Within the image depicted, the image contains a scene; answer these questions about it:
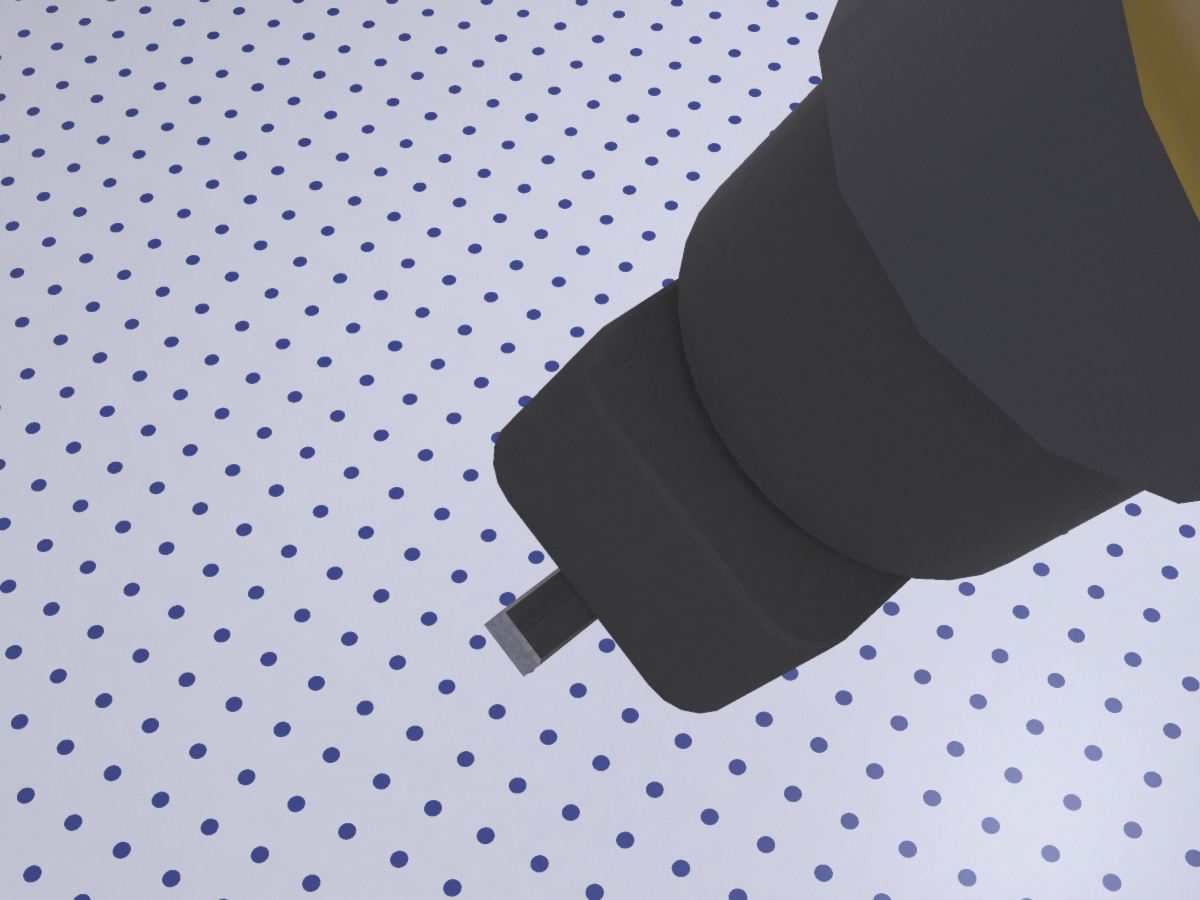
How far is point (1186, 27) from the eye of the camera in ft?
0.41

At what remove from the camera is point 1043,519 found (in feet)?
0.65

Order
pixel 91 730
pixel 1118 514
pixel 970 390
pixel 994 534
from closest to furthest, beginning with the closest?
pixel 970 390 → pixel 994 534 → pixel 91 730 → pixel 1118 514

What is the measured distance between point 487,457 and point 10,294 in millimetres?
617

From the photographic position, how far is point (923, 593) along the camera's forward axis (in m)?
1.70

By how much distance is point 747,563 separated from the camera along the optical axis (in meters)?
0.21

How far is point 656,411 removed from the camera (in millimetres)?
209

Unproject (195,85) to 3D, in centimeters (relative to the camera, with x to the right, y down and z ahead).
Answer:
(-52.1, -47.0, 219.8)

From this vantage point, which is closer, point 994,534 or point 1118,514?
point 994,534

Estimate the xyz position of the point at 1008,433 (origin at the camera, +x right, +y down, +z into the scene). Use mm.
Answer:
(43, -2, 181)

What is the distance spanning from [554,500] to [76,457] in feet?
5.60

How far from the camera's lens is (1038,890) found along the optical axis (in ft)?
4.96

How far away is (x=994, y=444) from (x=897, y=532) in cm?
2.3

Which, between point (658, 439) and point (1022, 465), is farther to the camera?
point (658, 439)

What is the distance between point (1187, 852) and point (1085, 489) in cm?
146.6

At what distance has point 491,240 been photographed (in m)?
2.02

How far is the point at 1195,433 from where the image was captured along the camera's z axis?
16.4 centimetres

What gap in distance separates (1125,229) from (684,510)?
0.07 metres

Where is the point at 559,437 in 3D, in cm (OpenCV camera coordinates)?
(-0.5, -0.2, 21.4)

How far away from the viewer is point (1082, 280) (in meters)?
0.15

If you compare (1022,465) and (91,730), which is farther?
(91,730)

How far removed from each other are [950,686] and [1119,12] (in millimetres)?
1549

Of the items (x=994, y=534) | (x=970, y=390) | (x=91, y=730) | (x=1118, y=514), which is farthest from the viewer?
(x=1118, y=514)
